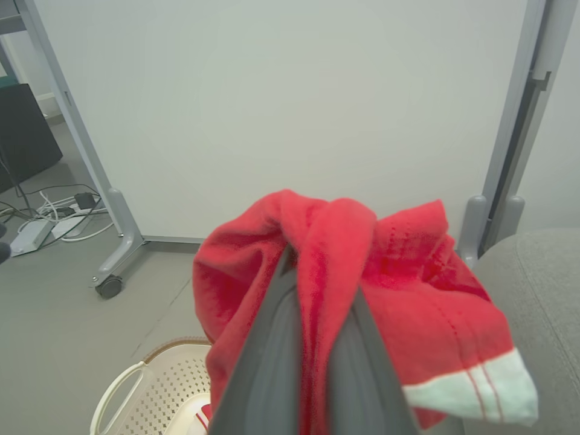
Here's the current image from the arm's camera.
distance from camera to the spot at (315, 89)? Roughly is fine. I'd estimate 0.59 meters.
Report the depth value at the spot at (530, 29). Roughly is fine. The depth is 0.45 meters.
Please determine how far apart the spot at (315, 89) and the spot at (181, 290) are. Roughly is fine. 0.63 meters or so.
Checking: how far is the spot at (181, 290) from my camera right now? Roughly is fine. About 0.84 meters.
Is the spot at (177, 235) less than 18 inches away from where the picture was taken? no
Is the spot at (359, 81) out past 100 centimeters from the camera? no
